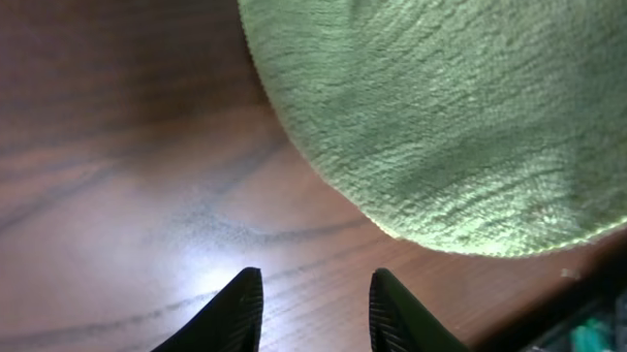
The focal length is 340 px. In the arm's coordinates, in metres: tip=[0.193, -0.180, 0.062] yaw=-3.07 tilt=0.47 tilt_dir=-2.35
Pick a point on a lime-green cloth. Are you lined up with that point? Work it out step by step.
Lime-green cloth: pixel (453, 85)
Spot straight below the gripper: (255, 213)
Error right in the image ≈ 0.056 m
Error up in the image ≈ 0.060 m
Image right, in the arm's axes = (cos(yaw), sin(yaw)) = (cos(-3.07), sin(-3.07)) = (-0.997, -0.072)
Image up, in the arm's axes = (-sin(yaw), cos(yaw)) = (0.072, -0.997)
Move = error right * image right + error up * image up = 0.056 * (-0.997, -0.072) + 0.060 * (0.072, -0.997) = (-0.052, -0.064) m
Target = tip + move = (0.193, -0.180) + (-0.052, -0.064) = (0.141, -0.244) m
Distance to move = sqrt((-0.052)^2 + (-0.064)^2) = 0.082 m
Lined up (within 0.02 m)? 0.082 >= 0.02, so no
